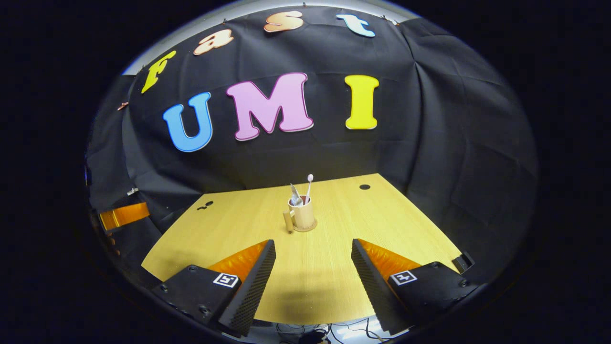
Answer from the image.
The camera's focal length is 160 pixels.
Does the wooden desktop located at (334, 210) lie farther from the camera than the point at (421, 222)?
Yes.
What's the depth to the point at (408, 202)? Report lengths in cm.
51.1
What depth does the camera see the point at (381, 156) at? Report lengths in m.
0.747
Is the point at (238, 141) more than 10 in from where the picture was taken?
Yes.
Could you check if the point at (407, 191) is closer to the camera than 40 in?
Yes.
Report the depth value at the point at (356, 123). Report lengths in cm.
65.7
